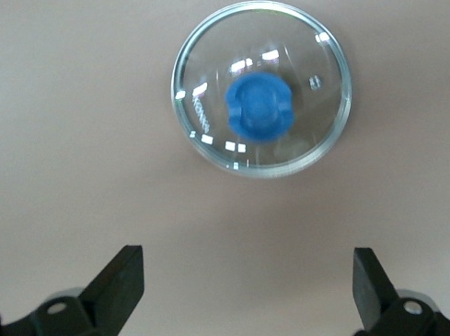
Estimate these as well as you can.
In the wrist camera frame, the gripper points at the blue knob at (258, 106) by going up.
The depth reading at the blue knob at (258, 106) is 30 cm.
